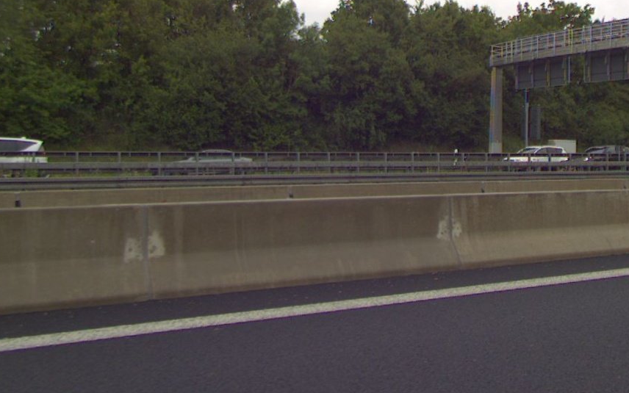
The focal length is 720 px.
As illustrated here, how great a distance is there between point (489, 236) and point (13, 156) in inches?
807

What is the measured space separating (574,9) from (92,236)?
66.8m

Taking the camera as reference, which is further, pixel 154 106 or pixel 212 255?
pixel 154 106

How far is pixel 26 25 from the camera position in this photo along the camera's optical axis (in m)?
44.7

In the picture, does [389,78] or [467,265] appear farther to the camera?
[389,78]

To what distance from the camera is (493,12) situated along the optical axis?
61320mm

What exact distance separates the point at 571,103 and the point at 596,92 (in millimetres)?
6939

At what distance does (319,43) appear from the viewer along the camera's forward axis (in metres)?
46.9

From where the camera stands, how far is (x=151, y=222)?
6706mm

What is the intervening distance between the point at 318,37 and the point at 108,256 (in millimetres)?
41366

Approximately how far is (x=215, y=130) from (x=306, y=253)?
125ft

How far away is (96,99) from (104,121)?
1608mm

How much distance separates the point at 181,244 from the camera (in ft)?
22.4

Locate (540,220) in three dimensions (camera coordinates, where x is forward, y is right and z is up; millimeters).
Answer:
(9051, 2855, -292)

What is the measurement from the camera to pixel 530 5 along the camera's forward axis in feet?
212

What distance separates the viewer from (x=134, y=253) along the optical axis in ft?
21.7

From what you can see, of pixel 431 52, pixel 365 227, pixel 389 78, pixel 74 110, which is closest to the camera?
pixel 365 227

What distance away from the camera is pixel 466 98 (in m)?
53.8

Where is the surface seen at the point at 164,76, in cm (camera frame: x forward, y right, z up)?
(4421, -912, 707)

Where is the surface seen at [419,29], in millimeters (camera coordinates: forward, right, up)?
(54164, 8020, 12253)

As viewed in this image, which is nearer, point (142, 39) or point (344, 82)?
point (142, 39)

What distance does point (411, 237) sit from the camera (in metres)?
8.08

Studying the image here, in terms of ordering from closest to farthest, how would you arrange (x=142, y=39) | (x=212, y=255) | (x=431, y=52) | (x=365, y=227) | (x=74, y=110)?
(x=212, y=255), (x=365, y=227), (x=74, y=110), (x=142, y=39), (x=431, y=52)
